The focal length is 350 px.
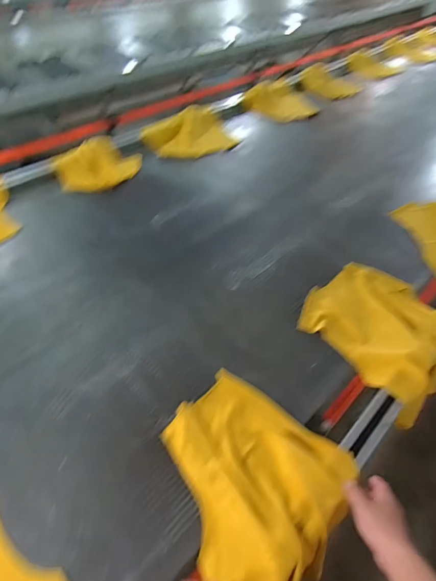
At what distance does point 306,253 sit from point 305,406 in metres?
0.476

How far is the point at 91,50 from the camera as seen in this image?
229.5cm

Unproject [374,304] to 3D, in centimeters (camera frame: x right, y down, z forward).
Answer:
(41.9, 3.8, 94.4)

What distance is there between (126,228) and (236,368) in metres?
0.585

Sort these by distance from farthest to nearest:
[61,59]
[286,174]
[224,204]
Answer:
1. [61,59]
2. [286,174]
3. [224,204]

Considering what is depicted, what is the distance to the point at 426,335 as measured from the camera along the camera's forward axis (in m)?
0.865

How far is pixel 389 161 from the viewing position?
1751mm

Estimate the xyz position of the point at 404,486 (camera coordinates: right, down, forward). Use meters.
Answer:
(0.797, 0.841, 1.512)

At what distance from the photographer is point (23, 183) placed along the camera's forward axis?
48.59 inches

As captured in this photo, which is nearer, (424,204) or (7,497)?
(7,497)

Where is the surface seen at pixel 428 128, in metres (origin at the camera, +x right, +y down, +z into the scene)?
(1.044, -0.804, 1.750)

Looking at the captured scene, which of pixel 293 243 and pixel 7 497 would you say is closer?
pixel 7 497

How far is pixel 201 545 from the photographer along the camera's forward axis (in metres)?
0.599

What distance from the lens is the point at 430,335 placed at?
2.833 ft

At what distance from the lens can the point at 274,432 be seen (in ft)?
2.321

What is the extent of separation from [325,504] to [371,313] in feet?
1.609

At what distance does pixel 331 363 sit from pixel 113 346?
509 mm

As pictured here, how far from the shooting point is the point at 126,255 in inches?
40.71

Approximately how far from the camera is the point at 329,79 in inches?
78.23

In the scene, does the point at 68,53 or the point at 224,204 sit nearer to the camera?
the point at 224,204

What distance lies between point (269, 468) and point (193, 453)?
0.147 m

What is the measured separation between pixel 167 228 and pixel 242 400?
0.615m

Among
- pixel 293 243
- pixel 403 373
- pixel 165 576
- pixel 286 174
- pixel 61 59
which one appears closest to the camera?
pixel 165 576
